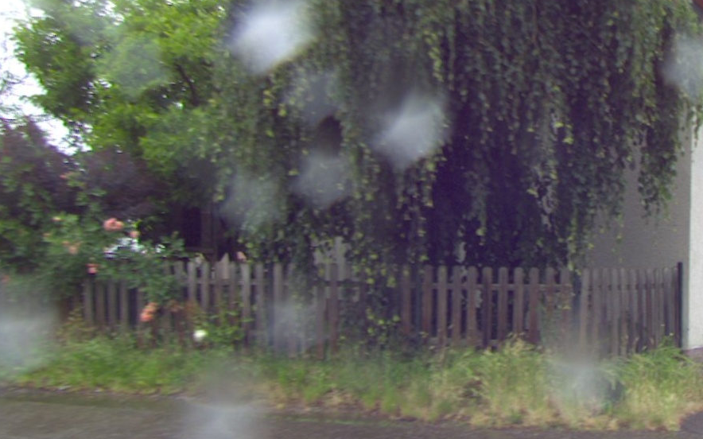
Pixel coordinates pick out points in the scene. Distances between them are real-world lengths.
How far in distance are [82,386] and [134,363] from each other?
0.52 meters

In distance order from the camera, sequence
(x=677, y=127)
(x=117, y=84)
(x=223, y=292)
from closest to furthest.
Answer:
(x=677, y=127) < (x=223, y=292) < (x=117, y=84)

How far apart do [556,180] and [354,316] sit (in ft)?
8.47

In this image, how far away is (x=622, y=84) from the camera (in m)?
6.83

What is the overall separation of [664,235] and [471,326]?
271cm

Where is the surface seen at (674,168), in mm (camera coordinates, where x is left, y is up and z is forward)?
(-3755, 584, 8748)

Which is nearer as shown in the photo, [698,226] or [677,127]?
[677,127]

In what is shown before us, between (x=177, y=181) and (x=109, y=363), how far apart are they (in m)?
3.45

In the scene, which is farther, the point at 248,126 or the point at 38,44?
the point at 38,44

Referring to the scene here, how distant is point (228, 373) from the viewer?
829 centimetres

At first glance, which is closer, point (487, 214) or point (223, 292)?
point (487, 214)

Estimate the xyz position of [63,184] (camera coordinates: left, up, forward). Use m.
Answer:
(3.25, 0.38, 9.76)

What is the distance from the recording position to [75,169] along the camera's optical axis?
34.4ft

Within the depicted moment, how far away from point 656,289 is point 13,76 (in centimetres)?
913

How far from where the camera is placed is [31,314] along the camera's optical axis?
10.2m

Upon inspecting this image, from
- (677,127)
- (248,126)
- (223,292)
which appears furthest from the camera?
(223,292)

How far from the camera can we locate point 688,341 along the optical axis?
8.57 m

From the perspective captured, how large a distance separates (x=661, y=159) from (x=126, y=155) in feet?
21.1

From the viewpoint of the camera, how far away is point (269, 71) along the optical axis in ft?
25.5

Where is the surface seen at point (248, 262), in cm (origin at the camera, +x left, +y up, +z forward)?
(110, -46, 896)

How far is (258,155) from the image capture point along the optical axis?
8.19 m

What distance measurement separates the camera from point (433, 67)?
6.52 meters

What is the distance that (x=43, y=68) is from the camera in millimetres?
12298
